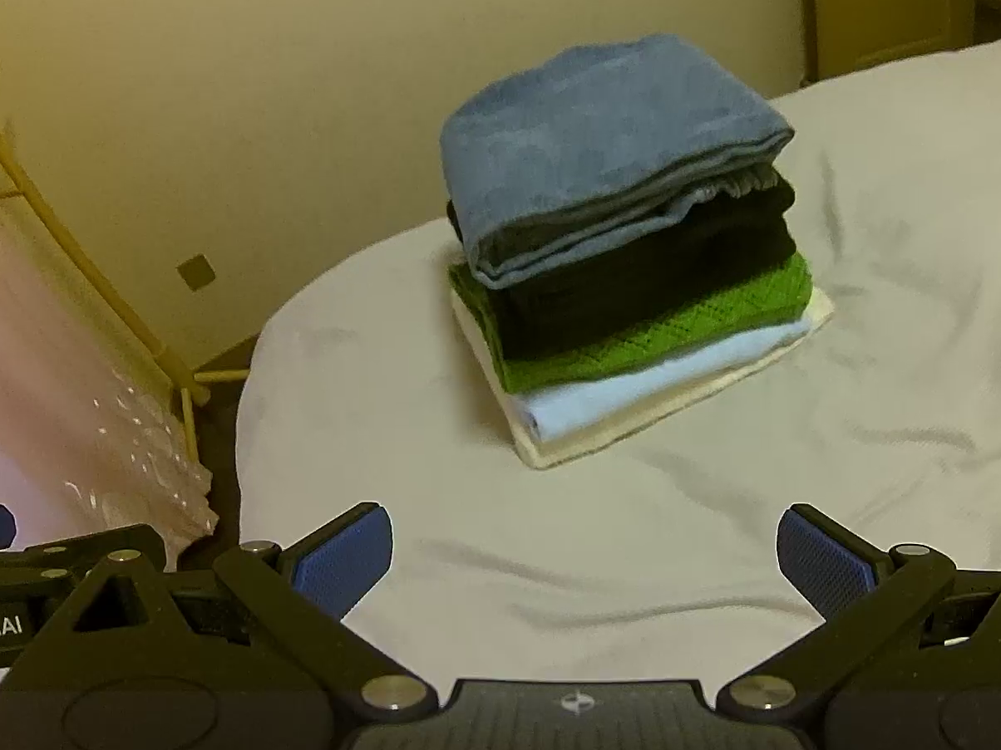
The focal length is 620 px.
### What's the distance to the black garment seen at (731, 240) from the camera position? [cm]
45.4 cm.

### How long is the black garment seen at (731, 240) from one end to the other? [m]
0.234 m.

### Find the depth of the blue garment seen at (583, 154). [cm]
41.2 cm.

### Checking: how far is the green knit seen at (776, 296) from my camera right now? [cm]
50.7 cm.

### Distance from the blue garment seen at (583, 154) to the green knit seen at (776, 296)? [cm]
20.7 cm.

